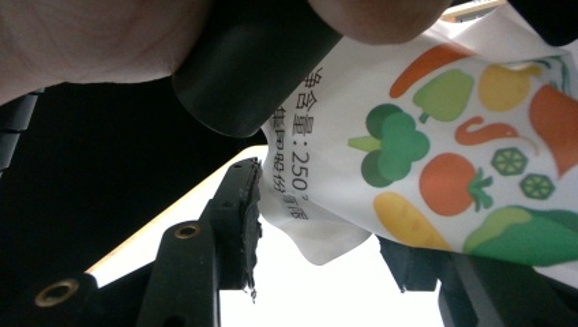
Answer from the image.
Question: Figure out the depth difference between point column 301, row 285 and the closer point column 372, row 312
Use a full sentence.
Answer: Subtracting the depth of point column 372, row 312 from that of point column 301, row 285 gives 40 mm.

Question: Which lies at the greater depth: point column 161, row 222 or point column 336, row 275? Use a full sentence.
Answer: Ranking point column 161, row 222 and point column 336, row 275 by depth, the farther comes out as point column 161, row 222.

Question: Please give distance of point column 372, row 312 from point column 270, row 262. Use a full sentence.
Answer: Between point column 372, row 312 and point column 270, row 262, the distance is 111 mm.

